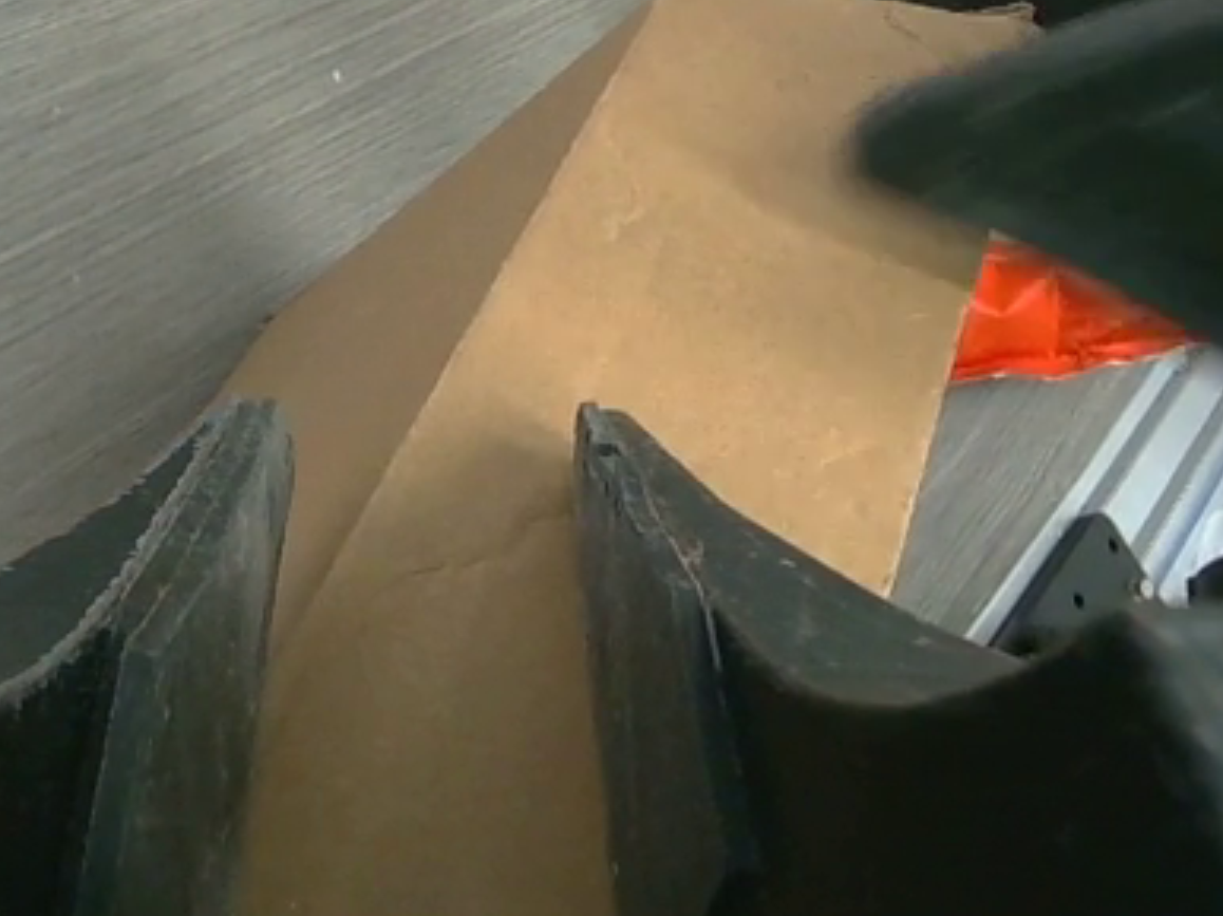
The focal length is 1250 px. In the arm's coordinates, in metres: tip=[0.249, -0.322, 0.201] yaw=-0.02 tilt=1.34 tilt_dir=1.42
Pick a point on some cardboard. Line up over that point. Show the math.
Cardboard: at (657, 245)
Spot straight below the gripper: (390, 456)
Gap right in the picture ≈ 0.036 m
Gap up in the picture ≈ 0.034 m
Picture right, in the arm's axes = (cos(yaw), sin(yaw)) = (cos(-0.02), sin(-0.02)) = (1.000, -0.020)
Picture up, in the arm's axes = (-sin(yaw), cos(yaw)) = (0.020, 1.000)
Move = gap right × picture right + gap up × picture up = 0.036 × (1.000, -0.020) + 0.034 × (0.020, 1.000) = (0.037, 0.033) m
New position = tip + move = (0.249, -0.322) + (0.037, 0.033) = (0.286, -0.289) m
Length of the move = √(0.037² + 0.033²) = 0.050 m
Lined up already (within 0.02 m)? 0.050 ≥ 0.02, so no
